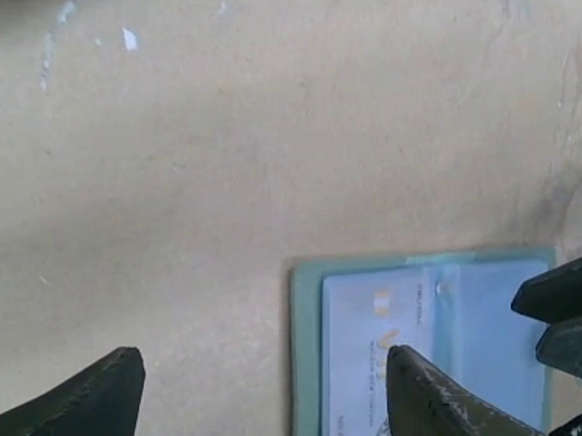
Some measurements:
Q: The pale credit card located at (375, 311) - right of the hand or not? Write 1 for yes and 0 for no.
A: 1
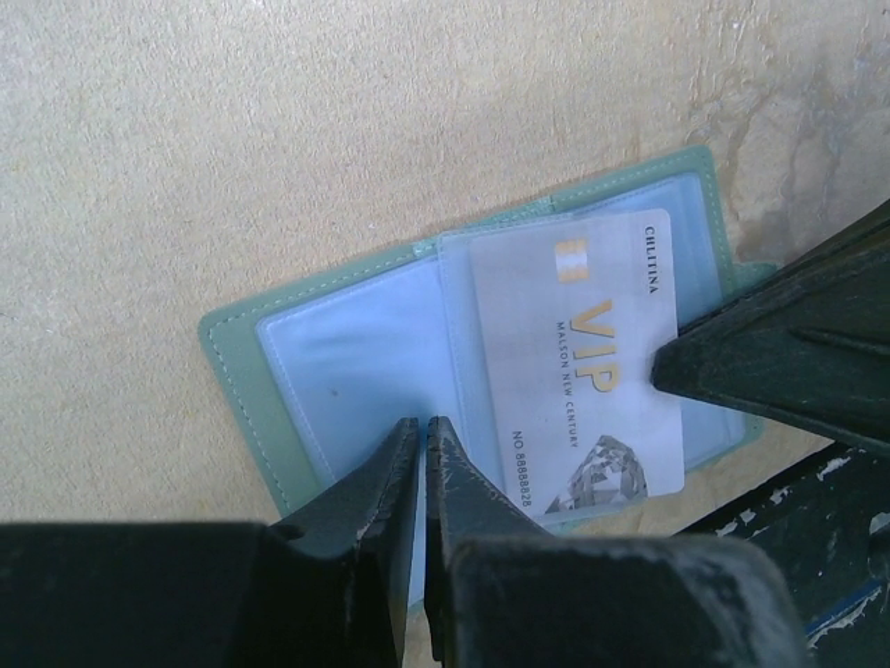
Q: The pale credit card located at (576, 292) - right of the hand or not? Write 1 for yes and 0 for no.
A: 1
